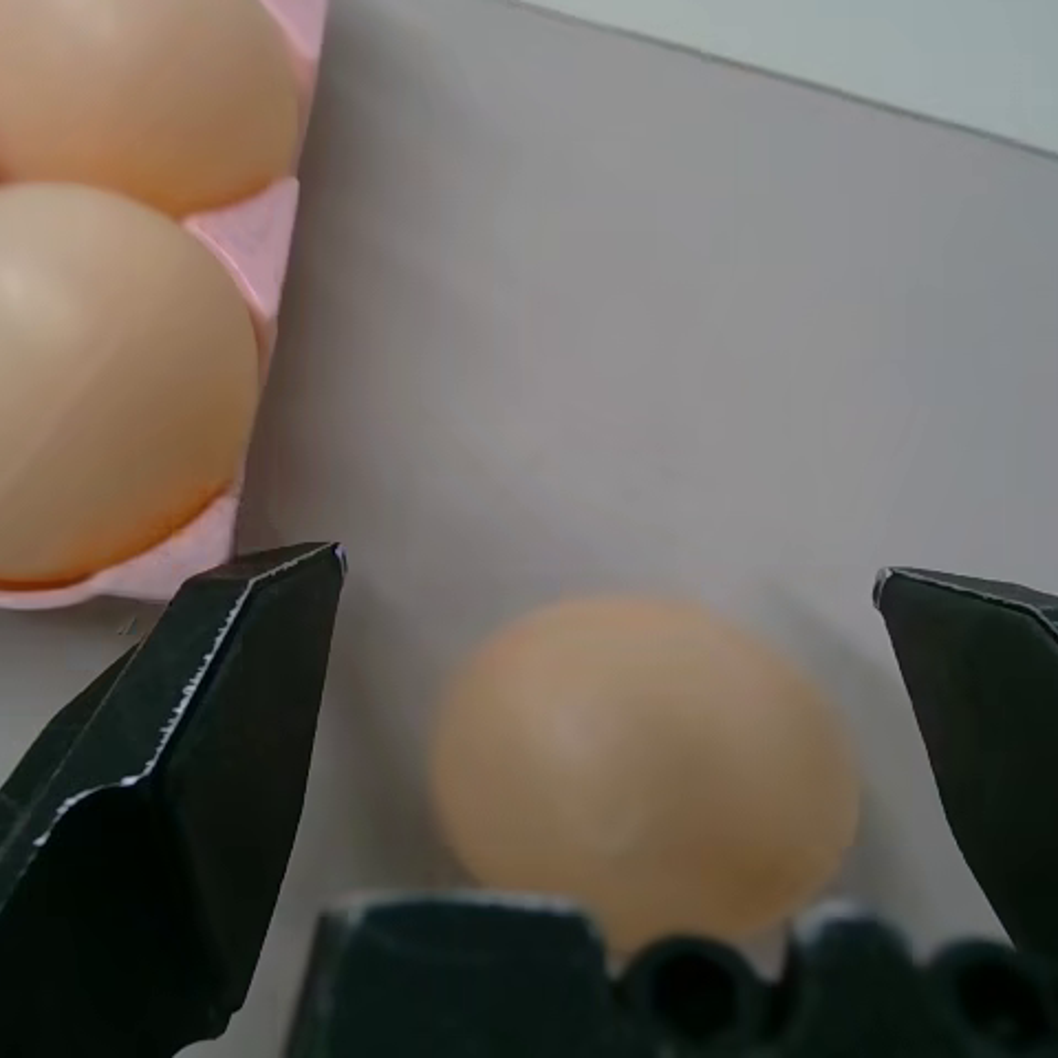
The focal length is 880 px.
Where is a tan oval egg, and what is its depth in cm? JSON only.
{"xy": [58, 347], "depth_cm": 8.4}
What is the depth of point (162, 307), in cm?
9.0
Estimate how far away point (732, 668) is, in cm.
9.2
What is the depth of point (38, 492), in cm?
8.6
